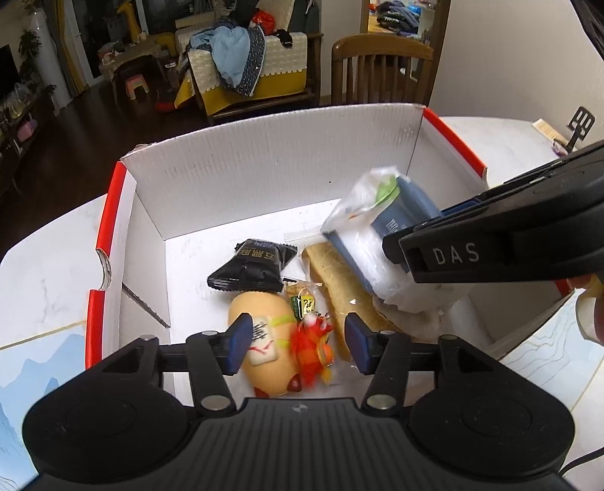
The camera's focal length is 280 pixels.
Input: Of pixel <249, 209> and pixel <169, 131>, is the latter farther from the camera? (Y/N)
Output: Y
Input: Work out whether pixel <133, 122> or pixel <89, 396> is the more distant one.
Output: Pixel <133, 122>
Input: camera distance: pixel <388, 348> less than pixel <276, 133>? (Y/N)
Output: Y
Input: Not the pixel distance, the real one: how far is pixel <470, 301> from pixel <133, 122> (m)?
Output: 2.51m
